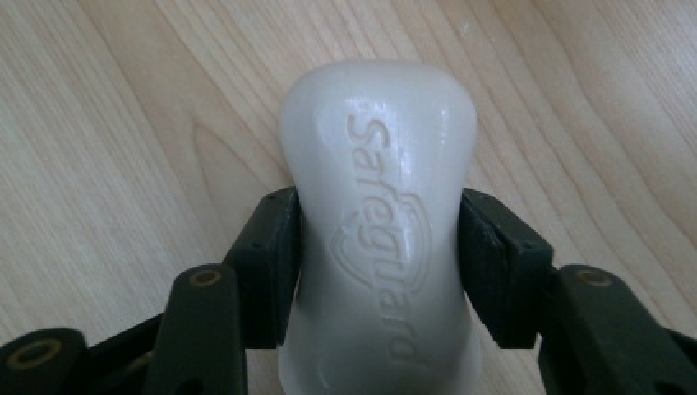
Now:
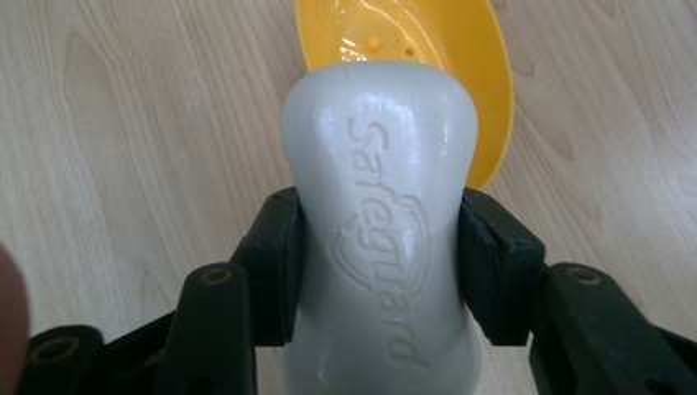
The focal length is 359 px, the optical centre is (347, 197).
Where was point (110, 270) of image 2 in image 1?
[144, 134]
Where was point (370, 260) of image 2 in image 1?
moved
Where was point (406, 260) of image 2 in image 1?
moved
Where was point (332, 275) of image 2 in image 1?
moved
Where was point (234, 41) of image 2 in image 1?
out of view
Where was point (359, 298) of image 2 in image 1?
moved
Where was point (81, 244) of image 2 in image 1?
[90, 105]
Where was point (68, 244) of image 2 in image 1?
[71, 109]
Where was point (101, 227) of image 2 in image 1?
[112, 76]
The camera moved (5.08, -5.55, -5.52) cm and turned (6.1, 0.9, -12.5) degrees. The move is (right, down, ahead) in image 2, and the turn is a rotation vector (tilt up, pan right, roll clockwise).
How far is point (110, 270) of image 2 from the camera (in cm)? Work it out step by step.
In image 1: (144, 134)
Lens distortion: small
Without the rotation = (144, 134) rotated by (-6.1, -0.9, 12.5) degrees = (155, 130)
Shift in y = 130 - 270 = -140 px
Pixels from centre = 130 - 197 = -67 px
Depth = (focal length × move down - pixels from centre × move ahead) / shift = (359 × (-5.55) - (-67) × (-5.52)) / (-140) = (-1992.45 - 369.84) / (-140) = -2362.29 / (-140) = 16.9 cm
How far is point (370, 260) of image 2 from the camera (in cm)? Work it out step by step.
In image 1: it moved, so can't triangulate
Depth ≈ 7.7 cm
